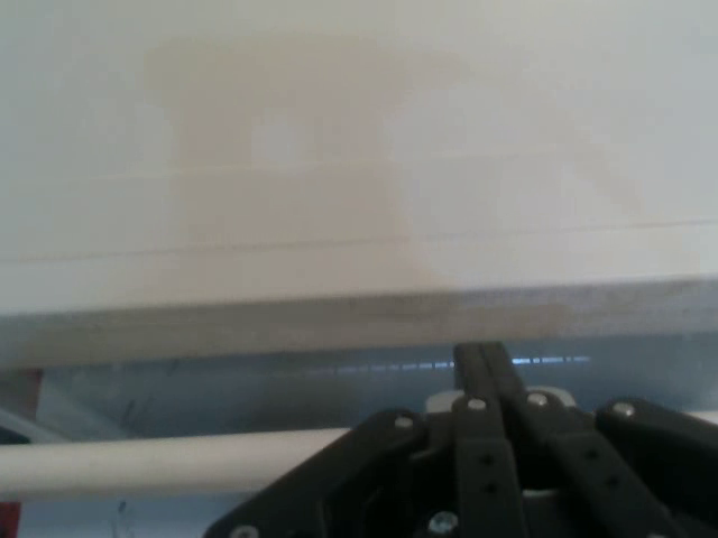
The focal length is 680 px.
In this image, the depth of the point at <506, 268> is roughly 23.6 cm.
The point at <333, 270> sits 23.9 cm from the camera.
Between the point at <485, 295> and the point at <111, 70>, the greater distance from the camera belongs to the point at <111, 70>.
